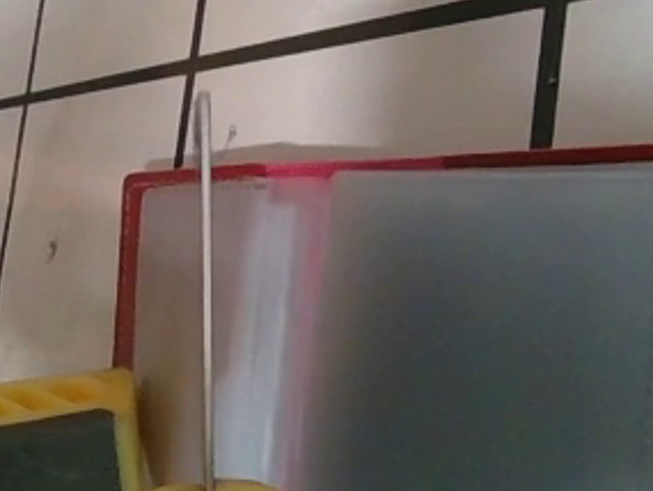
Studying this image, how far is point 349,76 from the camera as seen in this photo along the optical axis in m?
0.17

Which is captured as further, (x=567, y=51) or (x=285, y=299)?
(x=285, y=299)

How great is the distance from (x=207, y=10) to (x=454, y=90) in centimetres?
8.4

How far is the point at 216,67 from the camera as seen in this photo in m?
0.21

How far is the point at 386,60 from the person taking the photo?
16.6cm

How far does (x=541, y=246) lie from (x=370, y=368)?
3.6 centimetres

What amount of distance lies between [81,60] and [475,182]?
0.544 feet

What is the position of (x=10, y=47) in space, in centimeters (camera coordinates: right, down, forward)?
(-11.2, -7.0, 30.7)

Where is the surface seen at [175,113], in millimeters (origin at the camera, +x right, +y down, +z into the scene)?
(-37, -32, 218)

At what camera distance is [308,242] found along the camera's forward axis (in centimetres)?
16.2

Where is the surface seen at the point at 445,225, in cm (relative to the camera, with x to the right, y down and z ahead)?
(1.7, -0.3, 13.6)

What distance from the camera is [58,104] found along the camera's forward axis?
27.0 cm

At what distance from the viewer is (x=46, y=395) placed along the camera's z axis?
0.17 meters

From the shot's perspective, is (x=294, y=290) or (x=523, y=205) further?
(x=294, y=290)

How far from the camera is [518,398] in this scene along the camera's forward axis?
0.410 ft

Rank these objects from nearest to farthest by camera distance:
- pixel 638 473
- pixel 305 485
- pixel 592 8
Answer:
pixel 638 473
pixel 592 8
pixel 305 485

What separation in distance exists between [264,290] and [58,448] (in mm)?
46

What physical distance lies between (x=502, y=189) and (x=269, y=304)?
0.05m

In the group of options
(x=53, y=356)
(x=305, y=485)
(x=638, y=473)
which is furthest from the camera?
(x=53, y=356)

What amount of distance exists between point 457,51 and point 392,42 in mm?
15

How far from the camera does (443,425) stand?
5.25 inches

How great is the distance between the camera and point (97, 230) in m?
0.24

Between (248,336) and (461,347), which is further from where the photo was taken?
(248,336)
